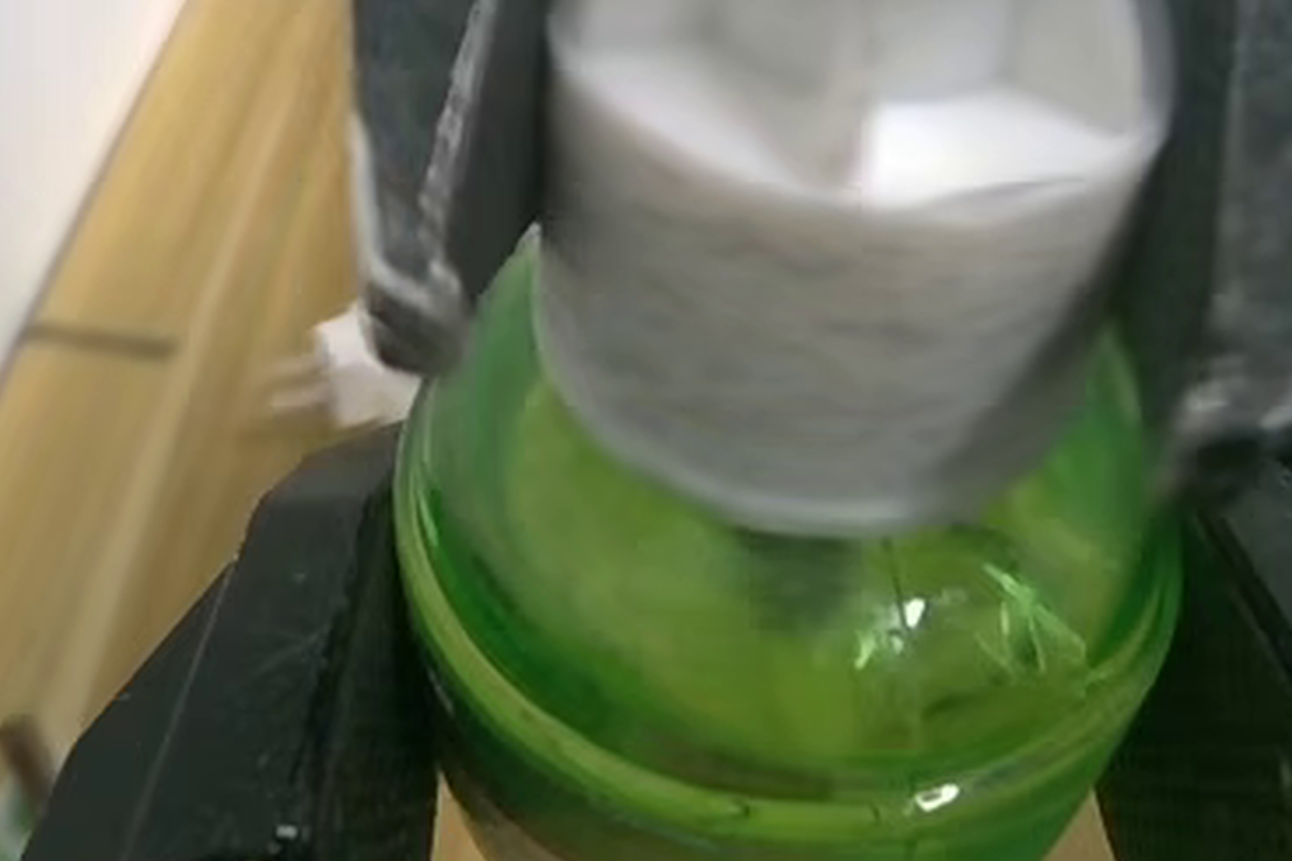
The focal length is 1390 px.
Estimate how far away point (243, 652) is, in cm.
6.5
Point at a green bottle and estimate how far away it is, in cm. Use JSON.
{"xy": [786, 670], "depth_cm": 6.2}
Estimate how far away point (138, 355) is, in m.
0.39
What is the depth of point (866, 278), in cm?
5.2
